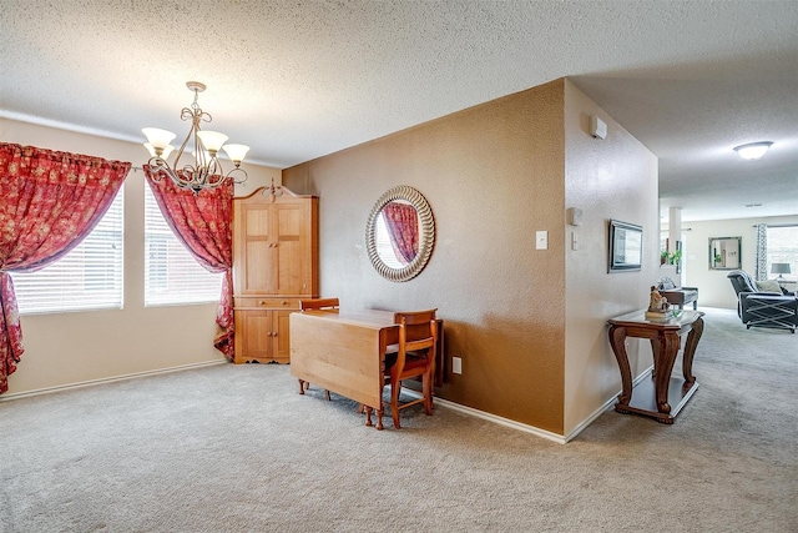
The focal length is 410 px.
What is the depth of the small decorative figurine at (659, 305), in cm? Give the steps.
Edges: (656, 286), (656, 320)
True size ≈ 26.3 cm
Apparent size = 320 - 286 = 34 px
Distance from the camera = focal length · true size / apparent size = 410 · 26.3 / 34 = 317.1 cm
